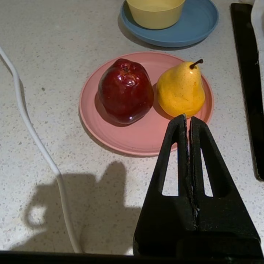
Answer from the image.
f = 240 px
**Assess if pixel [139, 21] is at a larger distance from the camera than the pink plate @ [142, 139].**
Yes

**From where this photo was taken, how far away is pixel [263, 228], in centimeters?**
Roughly 26.8 cm.

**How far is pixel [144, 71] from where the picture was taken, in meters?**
About 0.303 m from the camera.

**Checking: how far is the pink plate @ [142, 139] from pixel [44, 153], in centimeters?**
13.3 cm or so.

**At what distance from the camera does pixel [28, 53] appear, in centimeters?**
About 44.7 cm.

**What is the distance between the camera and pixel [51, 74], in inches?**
Roughly 16.5 in.

